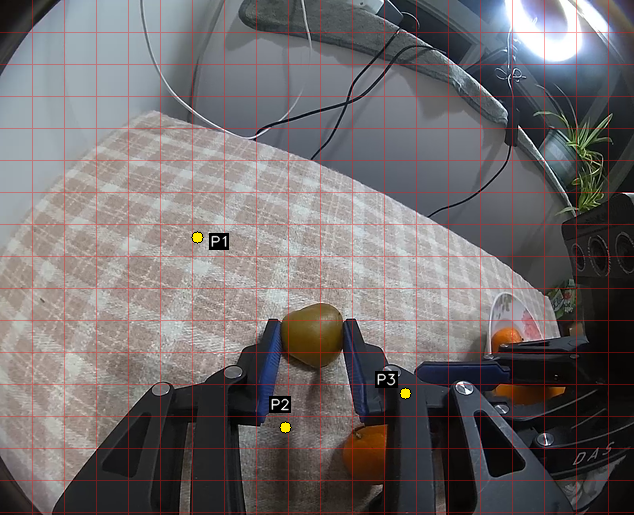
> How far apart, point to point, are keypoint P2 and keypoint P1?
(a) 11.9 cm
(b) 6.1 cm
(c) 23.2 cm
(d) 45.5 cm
(a) 11.9 cm
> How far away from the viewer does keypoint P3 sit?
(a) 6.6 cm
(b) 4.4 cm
(a) 6.6 cm
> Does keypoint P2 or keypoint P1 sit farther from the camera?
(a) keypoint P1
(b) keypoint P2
(a) keypoint P1
